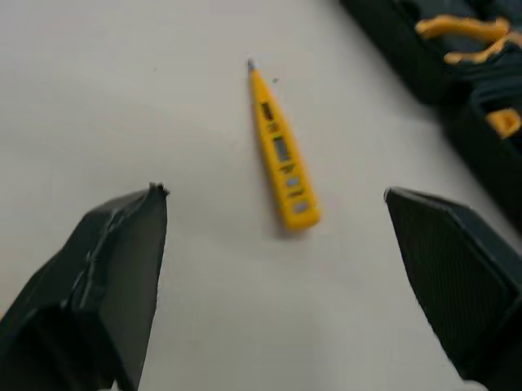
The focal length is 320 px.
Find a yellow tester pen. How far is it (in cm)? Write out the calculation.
Position in the image: (294, 195)
Opposite edges: (262, 149), (293, 139)
Span in the image = √((293 - 262)² + (149 - 139)²) = 33 px
Physical span ≈ 1.8 cm
Distance = focal length × physical span / span in the image = 320 × 1.8 / 33 = 17.5 cm
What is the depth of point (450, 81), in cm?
21.8
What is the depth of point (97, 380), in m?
0.061
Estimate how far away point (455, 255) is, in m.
0.067
